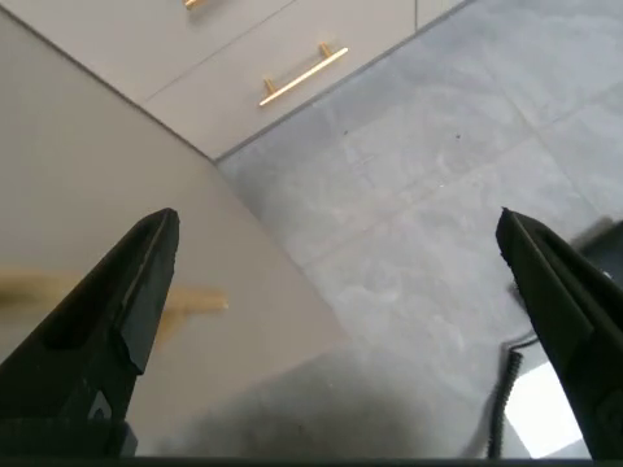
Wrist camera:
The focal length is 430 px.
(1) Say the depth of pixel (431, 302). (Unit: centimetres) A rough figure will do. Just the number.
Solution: 72
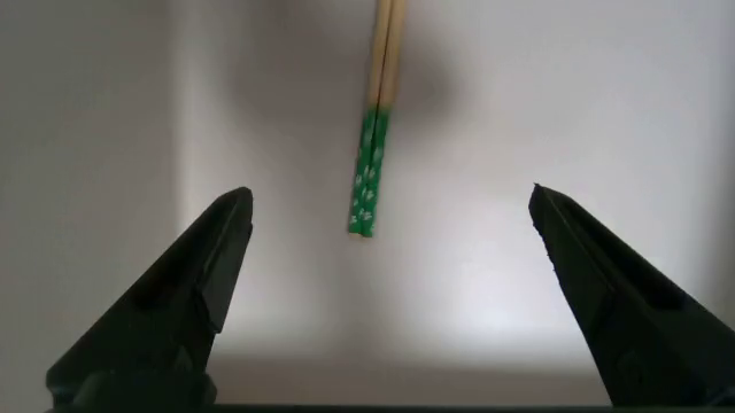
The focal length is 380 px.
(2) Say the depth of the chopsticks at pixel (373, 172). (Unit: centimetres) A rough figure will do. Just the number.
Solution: 21
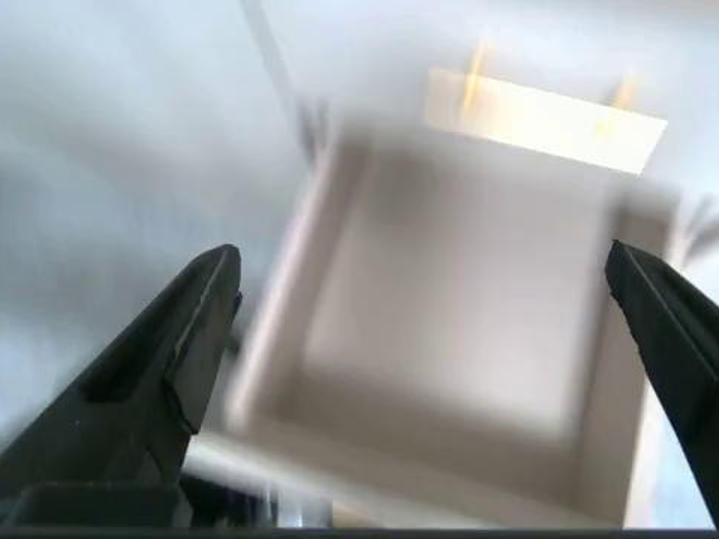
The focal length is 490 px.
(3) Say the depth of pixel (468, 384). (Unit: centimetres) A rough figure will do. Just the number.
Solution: 51
